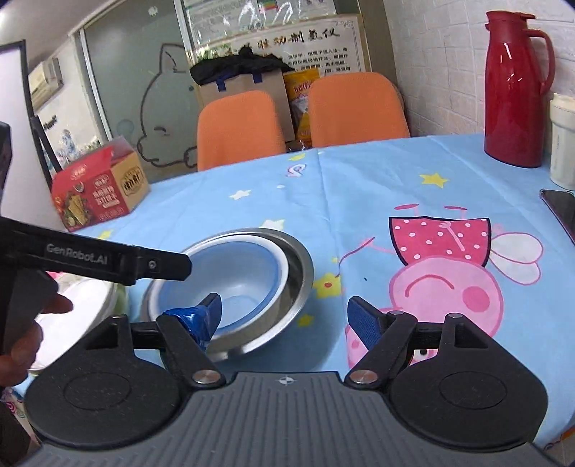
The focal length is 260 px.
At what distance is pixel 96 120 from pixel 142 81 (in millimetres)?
503

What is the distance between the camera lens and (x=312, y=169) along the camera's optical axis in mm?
472

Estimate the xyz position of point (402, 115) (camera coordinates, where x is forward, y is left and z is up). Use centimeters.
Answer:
(87.9, -43.0, 44.4)

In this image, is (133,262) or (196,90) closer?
(133,262)

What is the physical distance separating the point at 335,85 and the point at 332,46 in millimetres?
475

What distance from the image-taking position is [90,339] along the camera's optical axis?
6.5cm

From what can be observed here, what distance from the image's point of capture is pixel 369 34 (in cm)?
106.0

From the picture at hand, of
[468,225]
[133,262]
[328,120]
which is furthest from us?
[328,120]

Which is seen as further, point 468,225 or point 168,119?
point 168,119

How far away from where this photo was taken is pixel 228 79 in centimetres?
110.2

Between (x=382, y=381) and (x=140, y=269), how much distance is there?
0.126 metres

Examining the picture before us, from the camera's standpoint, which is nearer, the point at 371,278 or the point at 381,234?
the point at 371,278

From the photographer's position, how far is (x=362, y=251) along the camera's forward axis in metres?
0.263

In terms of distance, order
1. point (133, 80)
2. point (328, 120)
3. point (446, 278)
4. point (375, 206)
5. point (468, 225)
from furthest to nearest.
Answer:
point (133, 80), point (328, 120), point (375, 206), point (468, 225), point (446, 278)

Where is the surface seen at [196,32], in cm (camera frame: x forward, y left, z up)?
(110.9, 50.1, 110.3)

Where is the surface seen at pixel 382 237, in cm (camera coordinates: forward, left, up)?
(27.5, -10.0, -0.4)

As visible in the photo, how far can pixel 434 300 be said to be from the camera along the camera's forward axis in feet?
0.633

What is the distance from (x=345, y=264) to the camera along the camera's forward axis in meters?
0.251

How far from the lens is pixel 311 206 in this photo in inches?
14.21

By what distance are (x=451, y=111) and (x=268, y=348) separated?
91.9cm

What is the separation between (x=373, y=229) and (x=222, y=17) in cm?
145.3

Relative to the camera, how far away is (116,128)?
1.478 m

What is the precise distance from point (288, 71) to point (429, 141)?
2.964 ft
